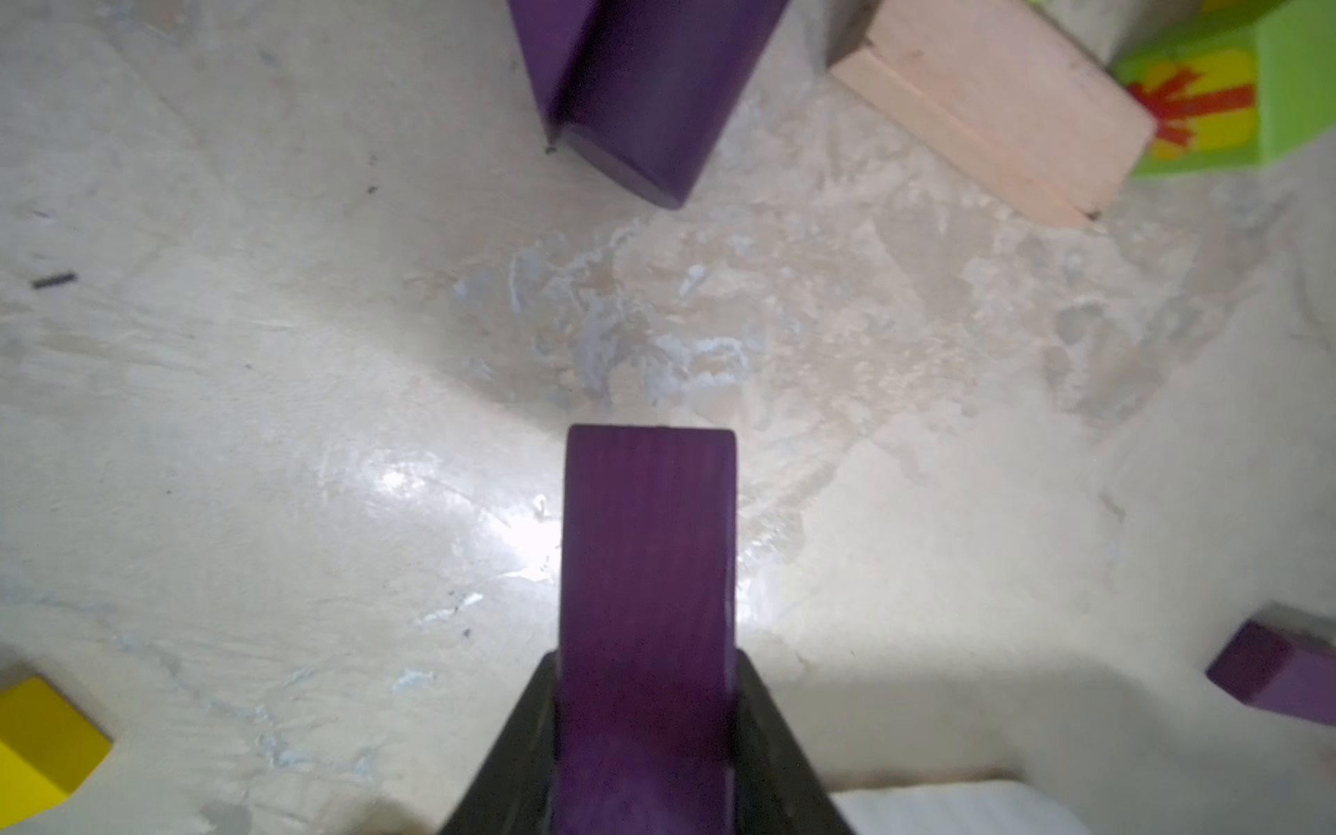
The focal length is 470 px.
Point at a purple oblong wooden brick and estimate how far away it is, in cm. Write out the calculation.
Position in the image: (647, 656)
Edge pixels: (560, 629), (733, 634)
Apparent span = √((733 − 560)² + (634 − 629)²) = 173 px
True span ≈ 2.8 cm
Depth = focal length × true span ÷ apparent span = 470 × 2.8 ÷ 173 = 7.6 cm
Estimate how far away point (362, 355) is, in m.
0.117
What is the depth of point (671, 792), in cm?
7.3
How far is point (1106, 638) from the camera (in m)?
0.182
